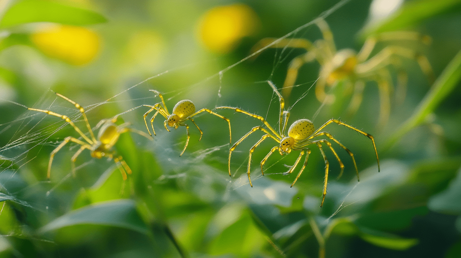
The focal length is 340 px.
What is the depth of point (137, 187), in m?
0.094
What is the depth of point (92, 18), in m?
0.099
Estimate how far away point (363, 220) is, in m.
0.094
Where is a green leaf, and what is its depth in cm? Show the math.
Location: (103, 217)
Edges: (40, 230), (138, 215)
Apparent size = √((138 - 40)² + (230 - 215)²) = 99 px
Physical size ≈ 2.4 cm
Distance from the camera = focal length · physical size / apparent size = 340 · 2.4 / 99 = 8.2 cm
